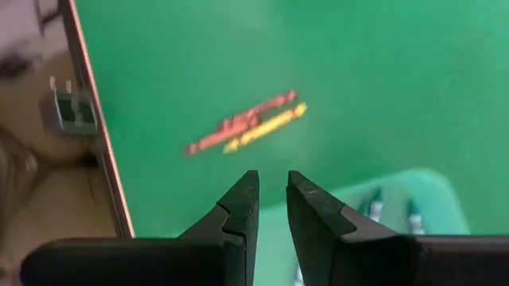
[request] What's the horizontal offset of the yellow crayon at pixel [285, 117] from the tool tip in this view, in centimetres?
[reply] Right by 2.0 centimetres.
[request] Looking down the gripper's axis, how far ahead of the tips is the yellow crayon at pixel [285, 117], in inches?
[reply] 5.8 inches.
